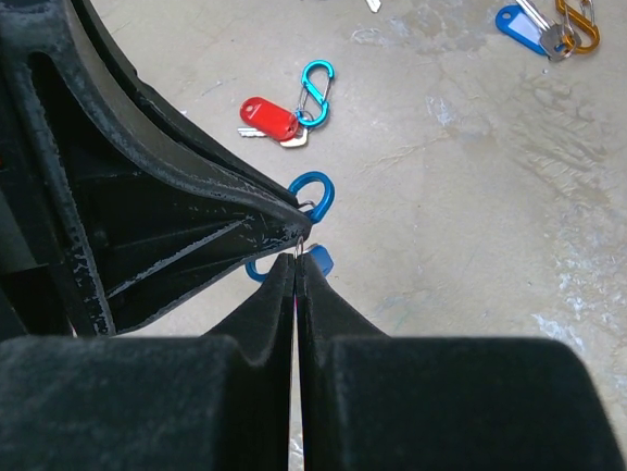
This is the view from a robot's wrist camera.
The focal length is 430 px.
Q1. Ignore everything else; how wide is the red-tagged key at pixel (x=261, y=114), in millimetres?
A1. Something like 20 mm.

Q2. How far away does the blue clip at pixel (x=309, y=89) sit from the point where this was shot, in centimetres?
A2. Depth: 30.5 cm.

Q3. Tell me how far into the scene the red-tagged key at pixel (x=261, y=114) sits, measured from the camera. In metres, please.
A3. The camera is 0.309 m from the red-tagged key at pixel (x=261, y=114).

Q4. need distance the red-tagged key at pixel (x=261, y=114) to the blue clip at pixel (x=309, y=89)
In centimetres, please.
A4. About 3.9 cm apart.

